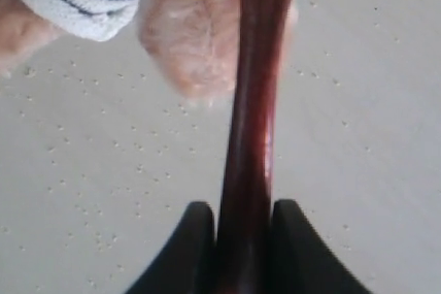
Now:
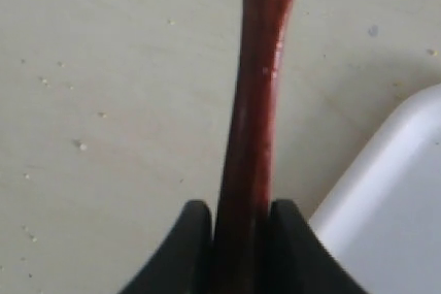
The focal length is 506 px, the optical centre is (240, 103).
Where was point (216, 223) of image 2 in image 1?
on the gripper
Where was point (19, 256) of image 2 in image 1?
out of view
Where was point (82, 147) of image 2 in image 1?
out of view
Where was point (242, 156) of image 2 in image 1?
moved
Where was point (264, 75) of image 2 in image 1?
moved
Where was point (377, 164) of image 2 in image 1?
out of view
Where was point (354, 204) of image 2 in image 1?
out of view
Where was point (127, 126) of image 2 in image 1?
out of view
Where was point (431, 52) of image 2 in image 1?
out of view
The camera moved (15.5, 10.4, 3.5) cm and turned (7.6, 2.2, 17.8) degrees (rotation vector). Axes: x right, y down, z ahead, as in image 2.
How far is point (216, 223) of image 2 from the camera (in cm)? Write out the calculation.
Same point in image 1: it moves with the camera, so can't triangulate
Depth ≈ 10.6 cm
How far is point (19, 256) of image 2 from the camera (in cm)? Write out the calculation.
Same point in image 1: out of view, so can't triangulate
Depth ≈ 24.5 cm
